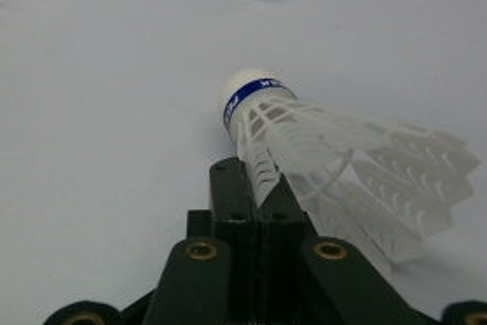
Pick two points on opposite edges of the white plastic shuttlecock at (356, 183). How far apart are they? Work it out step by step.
Physical size ≈ 6.3 cm
Edge pixels: (234, 141), (448, 215)
Apparent size = √((448 − 234)² + (215 − 141)²) = 226 px
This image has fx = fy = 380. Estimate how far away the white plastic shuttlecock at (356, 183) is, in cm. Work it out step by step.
Depth = focal length × physical size ÷ apparent size = 380 × 6.3 ÷ 226 = 10.6 cm
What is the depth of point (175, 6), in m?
0.198
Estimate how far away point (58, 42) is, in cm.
19.0
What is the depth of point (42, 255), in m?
0.130
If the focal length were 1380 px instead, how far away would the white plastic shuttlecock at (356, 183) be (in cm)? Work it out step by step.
Depth = focal length × physical size ÷ apparent size = 1380 × 6.3 ÷ 226 = 38.5 cm
